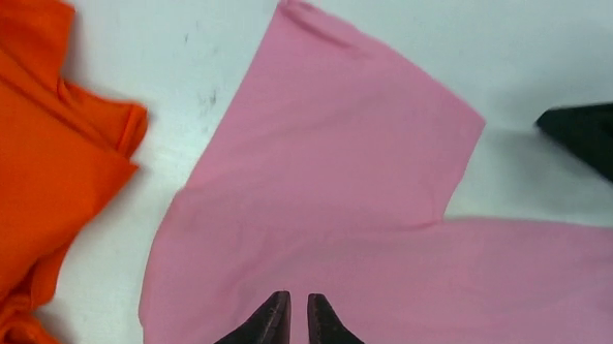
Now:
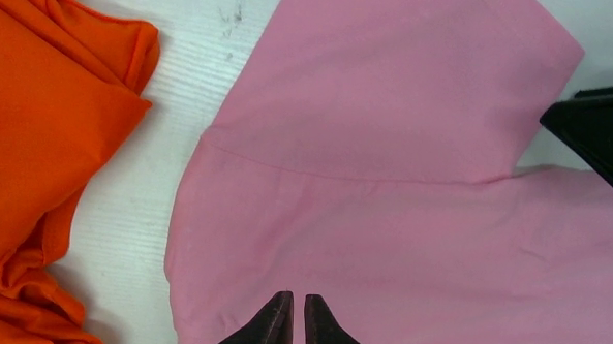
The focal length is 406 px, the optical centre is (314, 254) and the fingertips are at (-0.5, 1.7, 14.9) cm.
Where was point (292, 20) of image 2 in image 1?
[255, 101]
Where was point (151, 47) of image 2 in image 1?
[140, 122]
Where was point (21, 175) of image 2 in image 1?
[22, 225]
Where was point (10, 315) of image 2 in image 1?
out of view
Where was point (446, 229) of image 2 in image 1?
[391, 270]
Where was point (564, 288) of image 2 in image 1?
[502, 322]
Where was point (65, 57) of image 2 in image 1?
[69, 129]
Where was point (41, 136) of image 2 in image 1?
[43, 192]
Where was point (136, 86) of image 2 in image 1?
[126, 152]
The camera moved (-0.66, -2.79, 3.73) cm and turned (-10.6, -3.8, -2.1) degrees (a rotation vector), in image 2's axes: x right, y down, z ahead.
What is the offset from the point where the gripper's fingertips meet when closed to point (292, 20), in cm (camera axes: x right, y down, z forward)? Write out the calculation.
In image 1: (255, 101)
Lens distortion: small, but the parallax is too slight for a reliable depth
Depth by eye ≈ 23.5 cm
Right of the camera ≈ -1.3 cm
Down from the camera ≈ -13.7 cm
Offset = (right, down, depth) - fingertips = (-1.3, -13.7, 23.5) - (-0.5, 1.7, 14.9) = (-0.8, -15.4, 8.6) cm
Would closing now pinch that exact spot? no
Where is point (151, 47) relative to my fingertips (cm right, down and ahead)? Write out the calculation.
In image 1: (140, 122)
Lens distortion: small, but the parallax is too slight for a reliable depth
Depth by eye ≈ 21.8 cm
Right of the camera ≈ -8.9 cm
Down from the camera ≈ -11.3 cm
Offset = (right, down, depth) - fingertips = (-8.9, -11.3, 21.8) - (-0.5, 1.7, 14.9) = (-8.4, -13.0, 6.9) cm
Would closing now pinch that exact spot? no
